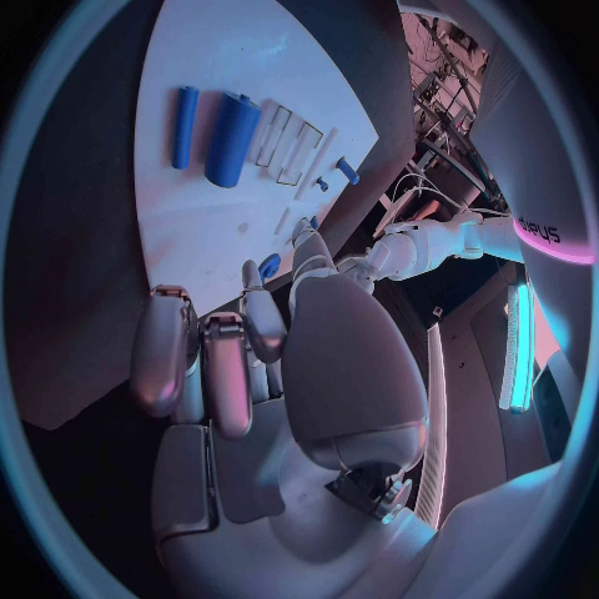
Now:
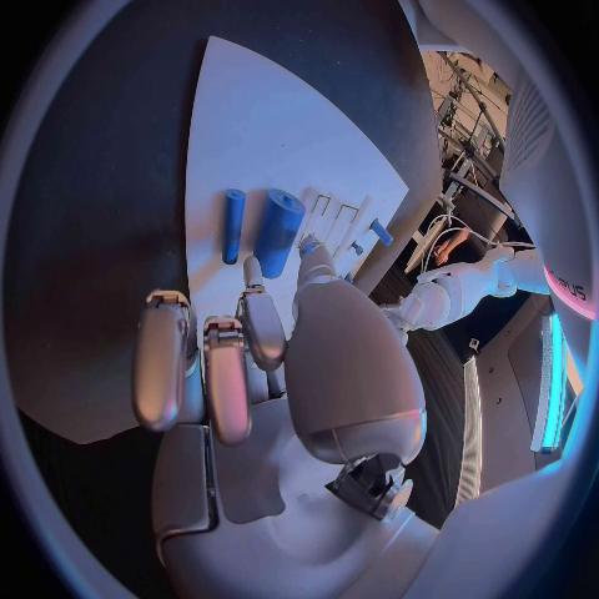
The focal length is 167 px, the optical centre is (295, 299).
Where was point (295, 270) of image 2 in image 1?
[254, 196]
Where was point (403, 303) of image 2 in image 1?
[370, 252]
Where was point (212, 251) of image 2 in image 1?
[163, 159]
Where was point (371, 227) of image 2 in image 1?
[337, 165]
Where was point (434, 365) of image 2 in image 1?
[400, 327]
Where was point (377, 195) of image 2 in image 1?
[344, 131]
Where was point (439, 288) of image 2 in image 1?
[406, 238]
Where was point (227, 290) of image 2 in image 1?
[179, 210]
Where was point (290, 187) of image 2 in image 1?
[249, 95]
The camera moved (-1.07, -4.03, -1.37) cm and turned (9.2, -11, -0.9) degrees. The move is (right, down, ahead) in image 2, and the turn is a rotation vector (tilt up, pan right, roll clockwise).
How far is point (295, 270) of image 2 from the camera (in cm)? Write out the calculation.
Same point in image 1: (254, 196)
Lens distortion: too large to triangulate
Depth by eye ~ 23.1 cm
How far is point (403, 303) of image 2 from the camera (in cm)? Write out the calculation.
Same point in image 1: (370, 252)
Lens distortion: too large to triangulate
Depth by eye ~ 34.7 cm
